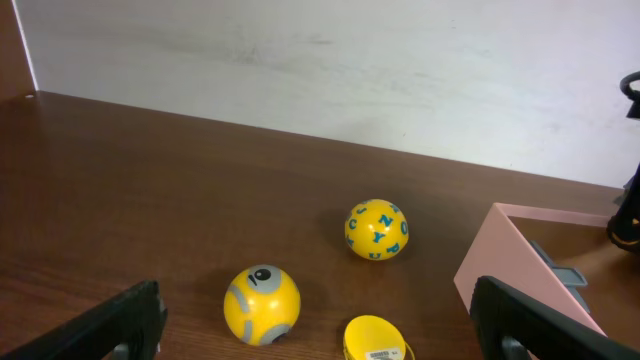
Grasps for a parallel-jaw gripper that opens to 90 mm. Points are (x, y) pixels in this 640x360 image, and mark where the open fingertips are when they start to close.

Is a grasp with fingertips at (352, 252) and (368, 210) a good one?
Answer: Yes

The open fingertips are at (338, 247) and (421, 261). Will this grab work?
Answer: No

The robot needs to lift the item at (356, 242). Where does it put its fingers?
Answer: [[337, 232], [414, 241]]

